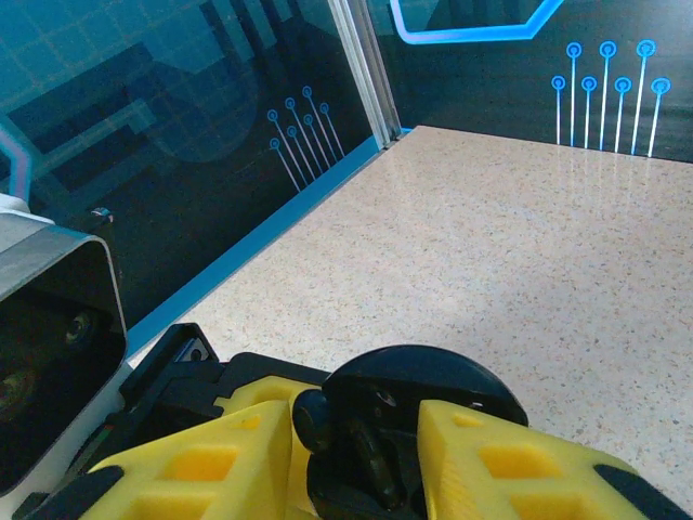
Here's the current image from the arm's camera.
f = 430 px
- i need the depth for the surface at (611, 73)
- 474 millimeters.
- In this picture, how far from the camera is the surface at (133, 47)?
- 519 millimeters.
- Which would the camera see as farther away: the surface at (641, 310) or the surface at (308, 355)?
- The surface at (308, 355).
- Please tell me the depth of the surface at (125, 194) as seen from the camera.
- 567 millimeters.
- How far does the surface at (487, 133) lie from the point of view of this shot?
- 658 millimeters.
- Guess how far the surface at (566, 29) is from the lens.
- 479 millimeters.
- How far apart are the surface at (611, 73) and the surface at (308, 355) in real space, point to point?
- 464 millimeters.
